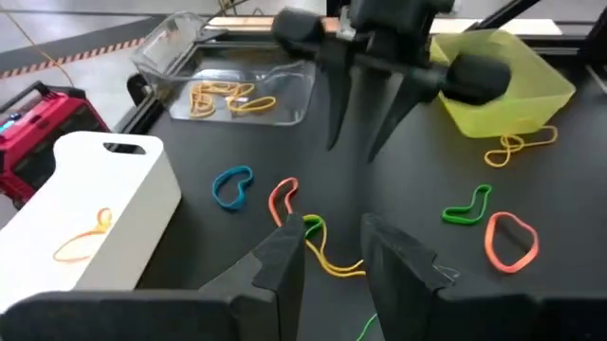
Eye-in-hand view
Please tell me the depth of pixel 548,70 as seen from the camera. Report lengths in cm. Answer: Around 41.4 cm
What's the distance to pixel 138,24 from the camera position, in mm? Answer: Around 2818 mm
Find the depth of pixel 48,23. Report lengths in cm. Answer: Around 296.4 cm
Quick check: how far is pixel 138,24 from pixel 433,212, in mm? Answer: Around 3318 mm
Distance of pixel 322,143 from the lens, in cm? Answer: Around 43.8 cm
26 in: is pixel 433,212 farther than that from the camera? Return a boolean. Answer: False
